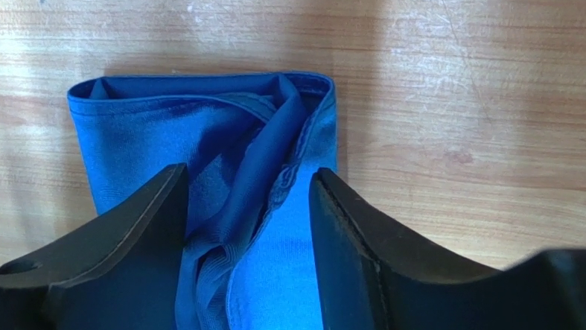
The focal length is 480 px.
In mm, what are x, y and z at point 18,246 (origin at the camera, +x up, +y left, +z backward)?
(-39, 132, -223)

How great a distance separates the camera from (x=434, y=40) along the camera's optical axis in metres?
0.161

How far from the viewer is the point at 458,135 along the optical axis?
0.574 ft

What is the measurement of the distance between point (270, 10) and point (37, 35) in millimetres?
92

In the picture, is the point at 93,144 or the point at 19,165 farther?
the point at 19,165

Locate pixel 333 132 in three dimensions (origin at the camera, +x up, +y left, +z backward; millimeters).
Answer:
(12, -14, -174)

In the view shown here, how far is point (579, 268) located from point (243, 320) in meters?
0.182

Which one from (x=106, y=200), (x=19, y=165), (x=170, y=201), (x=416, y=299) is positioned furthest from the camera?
(x=19, y=165)

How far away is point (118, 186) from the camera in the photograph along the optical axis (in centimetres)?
17.9

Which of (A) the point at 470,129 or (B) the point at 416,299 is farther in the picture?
(A) the point at 470,129

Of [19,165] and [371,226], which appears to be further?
[19,165]

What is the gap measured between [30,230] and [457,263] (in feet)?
0.666

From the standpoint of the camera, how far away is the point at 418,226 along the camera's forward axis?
19.4cm

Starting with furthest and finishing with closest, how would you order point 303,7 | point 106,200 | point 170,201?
point 106,200 → point 303,7 → point 170,201

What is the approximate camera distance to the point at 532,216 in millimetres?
186

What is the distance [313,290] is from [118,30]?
0.422 ft

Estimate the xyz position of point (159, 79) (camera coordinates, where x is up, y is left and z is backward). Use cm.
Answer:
(3.2, 5.0, -17.3)

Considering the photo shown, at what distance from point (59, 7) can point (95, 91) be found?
0.035 m

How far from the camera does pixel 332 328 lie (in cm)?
11.4

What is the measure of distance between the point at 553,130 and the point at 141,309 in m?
0.147

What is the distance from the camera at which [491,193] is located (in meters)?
0.184

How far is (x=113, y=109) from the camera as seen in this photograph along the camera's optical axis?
16.6 cm

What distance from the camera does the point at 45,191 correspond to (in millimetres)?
207
